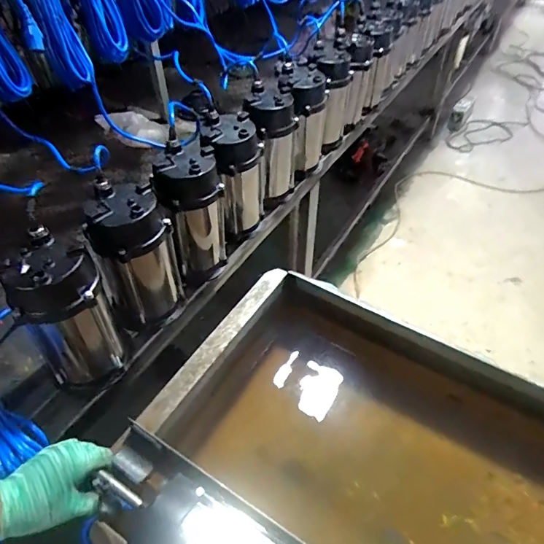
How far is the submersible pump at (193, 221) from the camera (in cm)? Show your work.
Edges: (169, 138), (215, 276)
Actual size ≈ 28.8 cm
Size in pixels = √((215 − 169)² + (276 − 138)²) = 145 px
Focal length ≈ 420 px
Depth = focal length × actual size ÷ size in pixels = 420 × 28.8 ÷ 145 = 83.4 cm
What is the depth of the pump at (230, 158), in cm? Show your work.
Edges: (194, 93), (242, 240)
Actual size ≈ 34.0 cm
Size in pixels = √((242 − 194)² + (240 − 93)²) = 155 px
Depth = focal length × actual size ÷ size in pixels = 420 × 34.0 ÷ 155 = 92.1 cm
